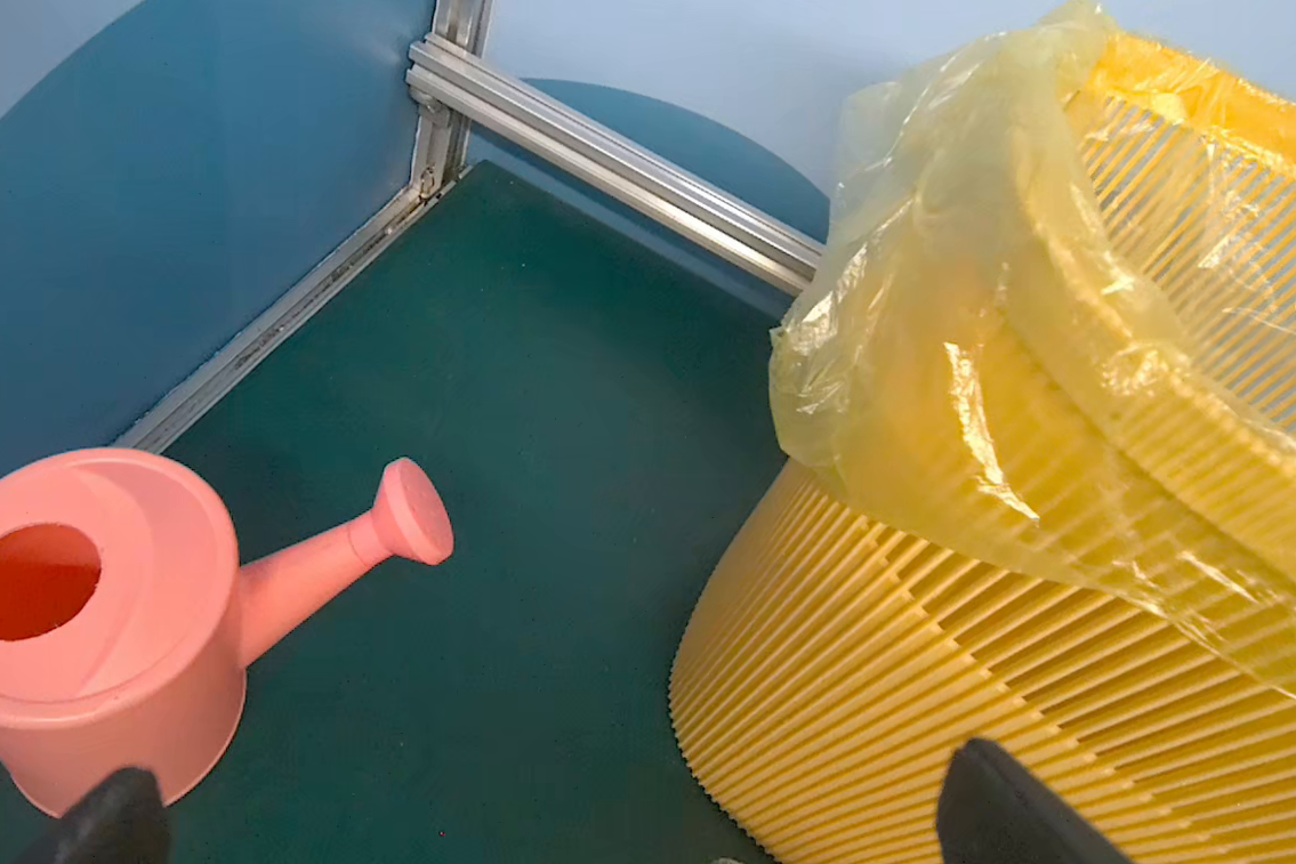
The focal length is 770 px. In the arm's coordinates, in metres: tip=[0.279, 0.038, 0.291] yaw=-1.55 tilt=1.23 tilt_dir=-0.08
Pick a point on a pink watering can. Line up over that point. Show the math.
Pink watering can: pixel (87, 626)
Spot straight below the gripper: below the image
Gap right in the image ≈ -0.097 m
Gap up in the image ≈ 0.081 m
Image right, in the arm's axes = (cos(yaw), sin(yaw)) = (cos(-1.55), sin(-1.55)) = (0.021, -1.000)
Image up, in the arm's axes = (-sin(yaw), cos(yaw)) = (1.000, 0.021)
Move = gap right × image right + gap up × image up = -0.097 × (0.021, -1.000) + 0.081 × (1.000, 0.021) = (0.079, 0.099) m
Target = tip + move = (0.279, 0.038) + (0.079, 0.099) = (0.358, 0.137) m
Length of the move = √(0.079² + 0.099²) = 0.127 m
Already lined up (within 0.02 m)? 0.127 ≥ 0.02, so no
